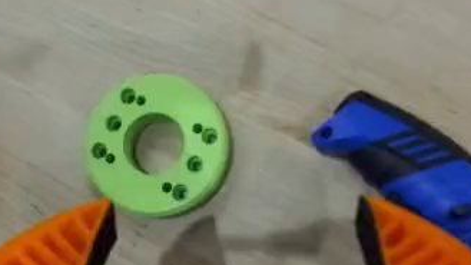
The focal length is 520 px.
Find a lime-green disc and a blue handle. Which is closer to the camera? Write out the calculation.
Lime-green disc: pixel (153, 98), depth ≈ 32.1 cm
Blue handle: pixel (408, 161), depth ≈ 28.3 cm
Compare the depths: 28.3 < 32.1
Closer: blue handle
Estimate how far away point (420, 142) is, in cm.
28.4
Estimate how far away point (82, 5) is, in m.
0.356
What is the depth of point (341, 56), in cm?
32.9
